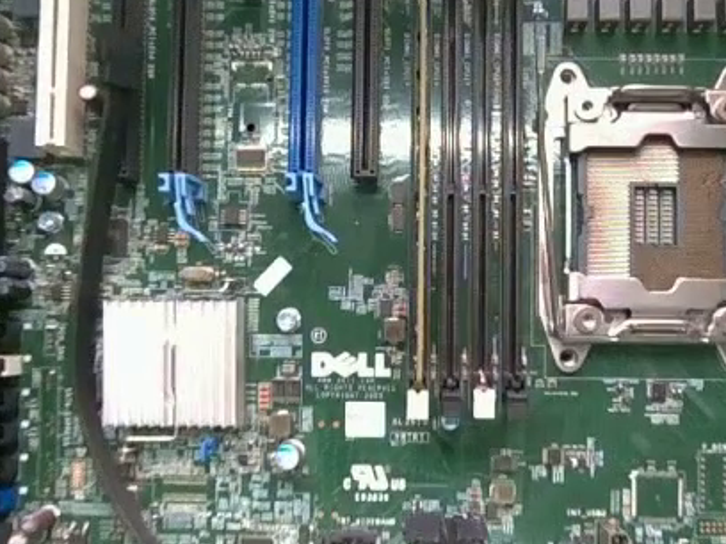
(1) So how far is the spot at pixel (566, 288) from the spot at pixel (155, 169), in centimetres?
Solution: Around 15 cm, point to point.
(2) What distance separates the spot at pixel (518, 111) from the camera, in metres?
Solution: I'd say 0.24 m.
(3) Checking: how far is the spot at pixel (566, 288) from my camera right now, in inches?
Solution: The depth is 9 in.
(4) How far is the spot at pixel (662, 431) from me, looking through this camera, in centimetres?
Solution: The spot at pixel (662, 431) sits about 22 cm away.
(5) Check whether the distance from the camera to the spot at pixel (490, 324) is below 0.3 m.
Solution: Yes
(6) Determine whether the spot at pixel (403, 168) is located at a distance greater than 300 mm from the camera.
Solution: No
